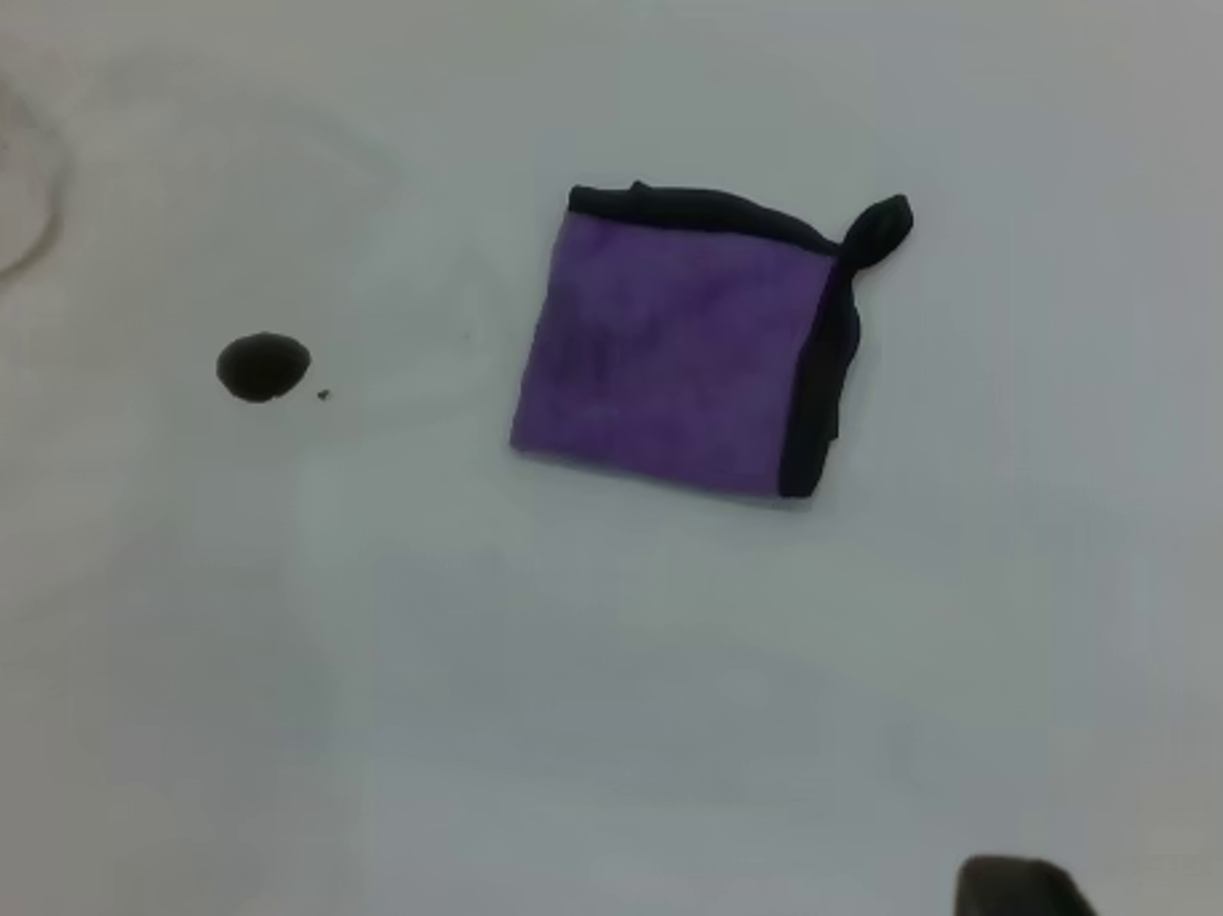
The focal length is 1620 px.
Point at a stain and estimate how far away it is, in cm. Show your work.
Position in the image: (260, 367)
Edges: (233, 393), (290, 337)
Apparent size = √((290 - 233)² + (393 - 337)²) = 80 px
Physical size ≈ 3.0 cm
Distance from the camera = focal length · physical size / apparent size = 1620 · 3.0 / 80 = 60.8 cm
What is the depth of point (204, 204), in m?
0.642
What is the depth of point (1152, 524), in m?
0.545
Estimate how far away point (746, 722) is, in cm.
51.3
